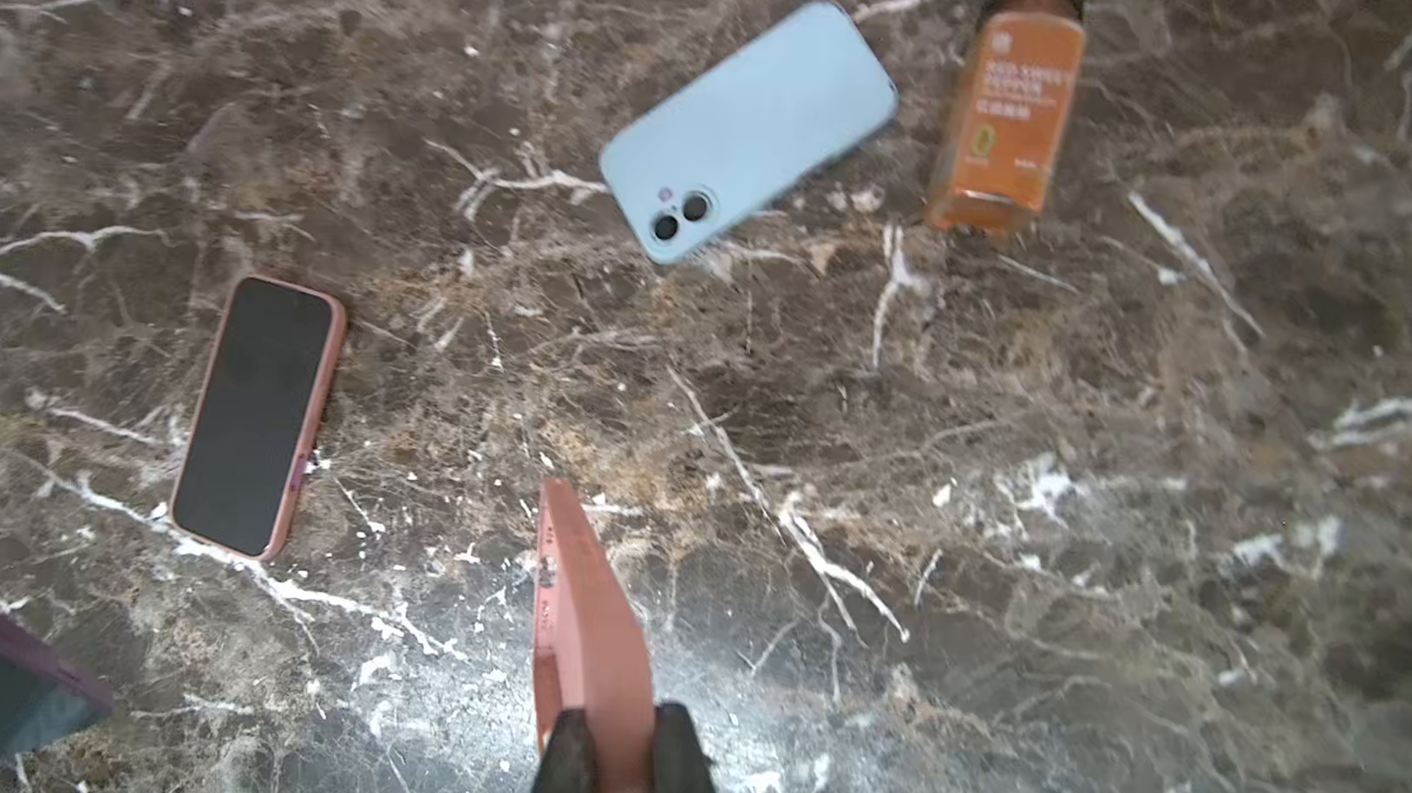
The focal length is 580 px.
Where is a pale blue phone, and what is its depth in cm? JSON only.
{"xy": [784, 106], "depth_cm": 30.7}
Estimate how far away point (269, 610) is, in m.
0.34
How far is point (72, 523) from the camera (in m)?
0.37
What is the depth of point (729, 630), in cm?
29.9
